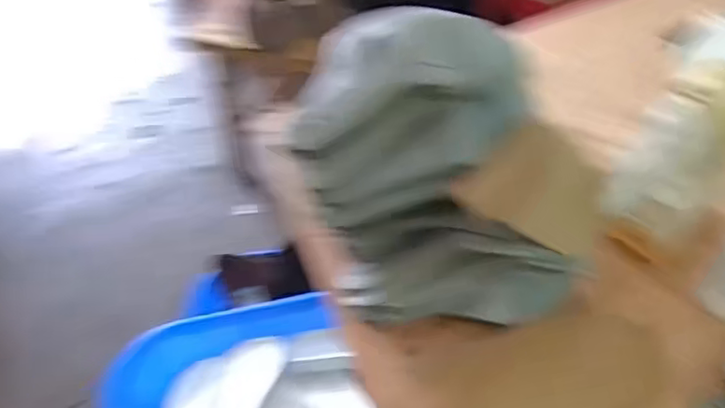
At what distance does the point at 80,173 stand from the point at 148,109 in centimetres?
27.9

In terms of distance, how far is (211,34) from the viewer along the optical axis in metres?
1.486

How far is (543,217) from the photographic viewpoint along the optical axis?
24.01 inches

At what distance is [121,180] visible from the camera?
79.07 inches

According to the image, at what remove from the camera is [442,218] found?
2.083 ft

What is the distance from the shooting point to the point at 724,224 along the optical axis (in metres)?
0.688

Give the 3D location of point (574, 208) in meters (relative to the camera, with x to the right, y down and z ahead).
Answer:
(0.214, 0.005, 0.602)

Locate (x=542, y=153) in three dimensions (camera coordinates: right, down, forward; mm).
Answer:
(183, -51, 610)

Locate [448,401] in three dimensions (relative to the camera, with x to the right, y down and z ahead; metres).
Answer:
(0.087, 0.195, 0.600)

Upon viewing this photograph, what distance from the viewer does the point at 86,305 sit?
1.808 m

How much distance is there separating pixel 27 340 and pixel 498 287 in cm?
150.6

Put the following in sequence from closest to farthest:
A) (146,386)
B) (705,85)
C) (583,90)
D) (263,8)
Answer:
(705,85), (583,90), (146,386), (263,8)

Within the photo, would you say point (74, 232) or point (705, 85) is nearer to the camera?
point (705, 85)

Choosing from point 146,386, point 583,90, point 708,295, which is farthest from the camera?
point 146,386

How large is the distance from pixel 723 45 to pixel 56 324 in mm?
1697

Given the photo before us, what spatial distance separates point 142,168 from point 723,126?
69.13 inches

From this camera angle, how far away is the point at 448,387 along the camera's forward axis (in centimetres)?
60.3

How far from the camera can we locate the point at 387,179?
62.5cm

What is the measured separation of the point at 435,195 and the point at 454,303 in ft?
0.364

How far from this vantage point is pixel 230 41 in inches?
56.85

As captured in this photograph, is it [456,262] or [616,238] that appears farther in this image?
[616,238]

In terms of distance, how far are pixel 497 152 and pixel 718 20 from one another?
54.7cm

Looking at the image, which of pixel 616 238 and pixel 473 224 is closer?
pixel 473 224
